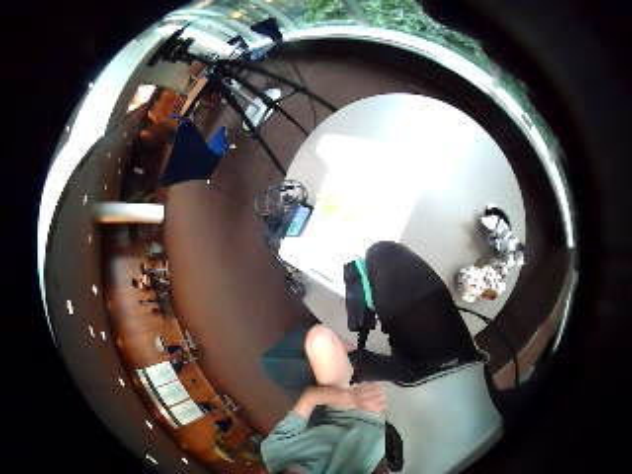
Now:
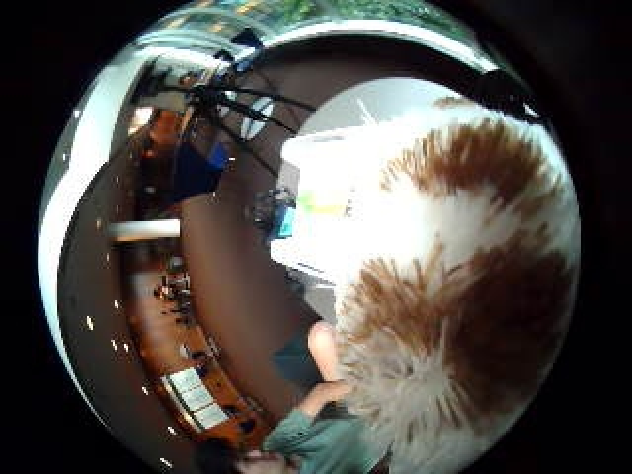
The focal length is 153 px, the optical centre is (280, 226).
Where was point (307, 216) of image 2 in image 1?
[322, 217]
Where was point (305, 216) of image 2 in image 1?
[320, 217]
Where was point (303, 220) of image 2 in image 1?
[316, 220]
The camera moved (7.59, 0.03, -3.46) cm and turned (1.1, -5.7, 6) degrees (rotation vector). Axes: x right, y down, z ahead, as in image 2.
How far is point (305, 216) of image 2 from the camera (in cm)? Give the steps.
Same point in image 1: (320, 217)
Lens distortion: small
Without the rotation = (320, 217) rotated by (-1.1, 5.7, -6) degrees = (336, 215)
Parallax in x = 336 − 305 = 31 px
Pixels from centre = 336 − 280 = 56 px
Depth = (focal length × move right − pixels from centre × move ahead) ÷ parallax = (153 × 7.59 − 56 × (-3.46)) ÷ 31 = (1161.27 − (-193.76)) ÷ 31 = 1355.03 ÷ 31 = 43.7 cm
